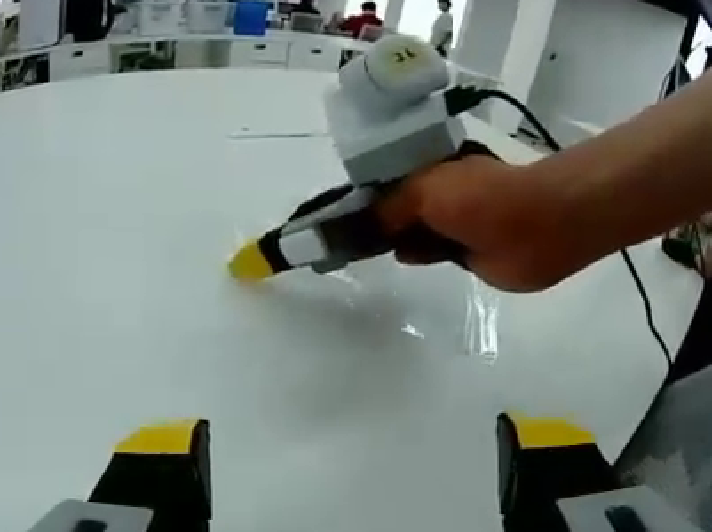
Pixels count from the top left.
So how far away from us is the bag at (487, 325) in this picture? Round it. Write numbers in words.
=> Thirty-one centimetres
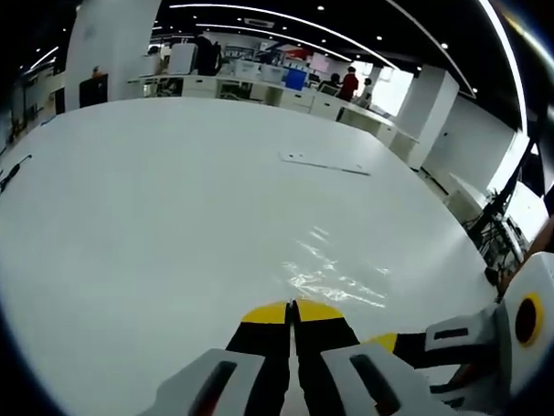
So how far away from us is pixel (211, 318) in this picture? Round it. Write numbers in words.
=> Eighteen centimetres
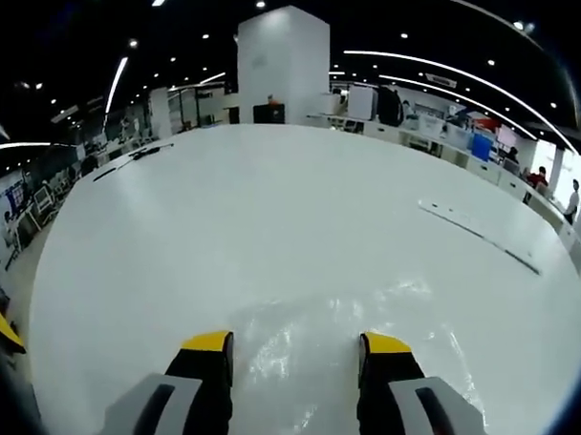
So how far away from us is the tabletop at (275, 202) in this picture? Round it. Write numbers in words.
=> Twenty-eight centimetres
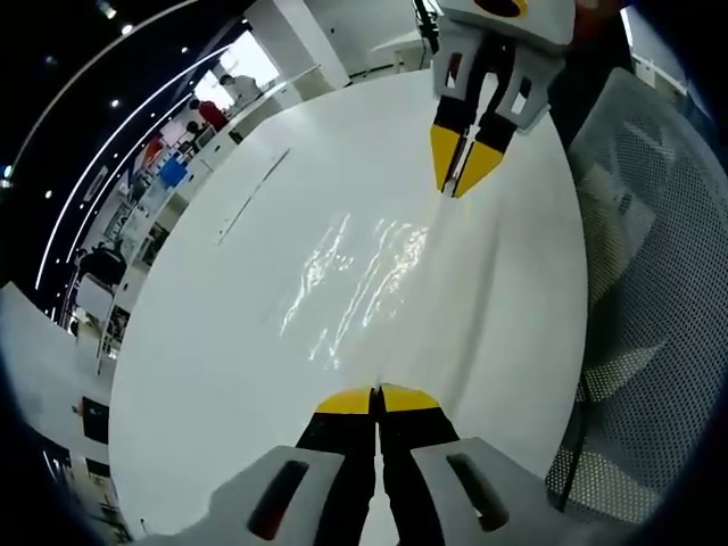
So how far away from us is the white table at (193, 375) in this picture? Round it. Write numbers in words.
=> Twenty-eight centimetres
